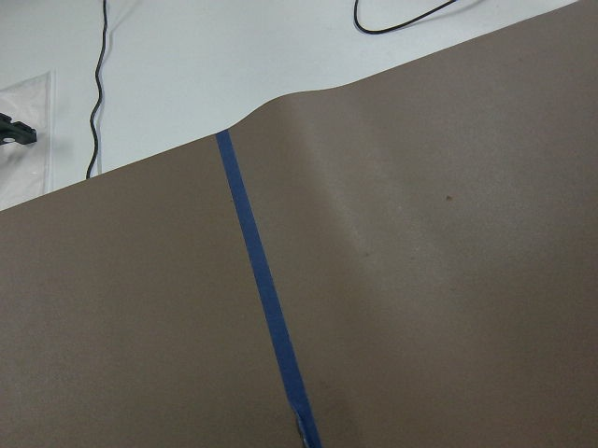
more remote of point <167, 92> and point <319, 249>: Point <167, 92>.
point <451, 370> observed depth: 8.5 inches.
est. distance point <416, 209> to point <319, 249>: 2.5 inches.
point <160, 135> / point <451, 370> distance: 15.3 inches.
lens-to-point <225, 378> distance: 9.3 inches.
